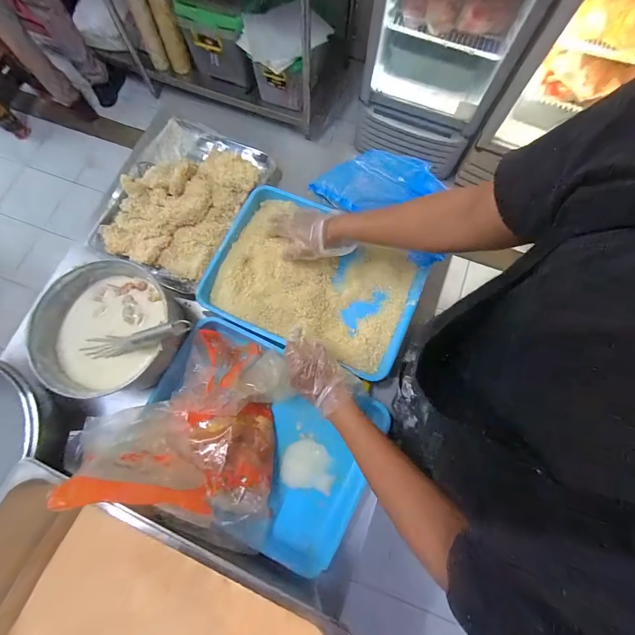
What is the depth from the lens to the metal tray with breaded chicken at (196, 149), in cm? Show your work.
Opposite edges: (236, 141), (163, 285)
Physical span parallel to the image plane ~ 35.7 cm
Span in the image = sqrt((236 - 163)**2 + (285 - 141)**2) = 161 px
Focal length ~ 320 px
Distance = focal length * physical span / span in the image = 320 * 35.7 / 161 = 71.0 cm
